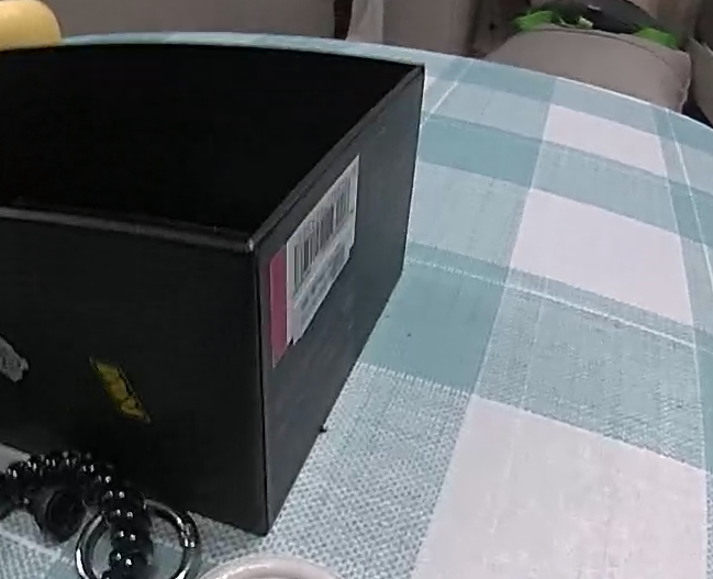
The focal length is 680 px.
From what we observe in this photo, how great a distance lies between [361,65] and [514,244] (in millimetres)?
98

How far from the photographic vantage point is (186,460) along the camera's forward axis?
13.4 cm

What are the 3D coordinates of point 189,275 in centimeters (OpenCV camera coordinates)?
(-2.6, -0.3, 10.7)

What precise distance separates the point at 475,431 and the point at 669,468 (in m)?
0.057

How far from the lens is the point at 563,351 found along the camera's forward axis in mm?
206

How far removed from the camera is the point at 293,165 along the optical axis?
221 millimetres

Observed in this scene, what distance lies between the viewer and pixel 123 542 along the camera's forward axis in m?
0.126

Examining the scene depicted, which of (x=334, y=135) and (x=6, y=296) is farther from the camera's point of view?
(x=334, y=135)

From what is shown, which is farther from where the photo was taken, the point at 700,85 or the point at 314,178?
the point at 700,85

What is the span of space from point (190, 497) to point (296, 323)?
0.158 ft

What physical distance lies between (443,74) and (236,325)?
381mm

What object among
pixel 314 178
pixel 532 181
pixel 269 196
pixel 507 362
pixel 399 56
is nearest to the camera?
pixel 314 178

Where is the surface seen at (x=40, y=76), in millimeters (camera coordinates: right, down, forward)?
(-112, -87, 227)

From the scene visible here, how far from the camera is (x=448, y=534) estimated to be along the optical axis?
14.6 cm

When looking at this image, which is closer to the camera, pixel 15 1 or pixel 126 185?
pixel 126 185

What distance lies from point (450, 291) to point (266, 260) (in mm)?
129

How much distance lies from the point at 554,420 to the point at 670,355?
0.063 m

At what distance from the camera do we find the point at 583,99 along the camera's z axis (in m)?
0.443

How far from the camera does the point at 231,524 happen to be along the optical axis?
14.2 cm

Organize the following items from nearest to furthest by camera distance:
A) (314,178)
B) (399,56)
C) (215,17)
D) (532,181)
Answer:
1. (314,178)
2. (532,181)
3. (399,56)
4. (215,17)

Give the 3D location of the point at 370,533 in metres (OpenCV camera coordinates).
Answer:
(0.004, 0.054, 0.145)

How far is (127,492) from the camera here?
136 millimetres

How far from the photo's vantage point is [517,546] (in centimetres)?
14.4
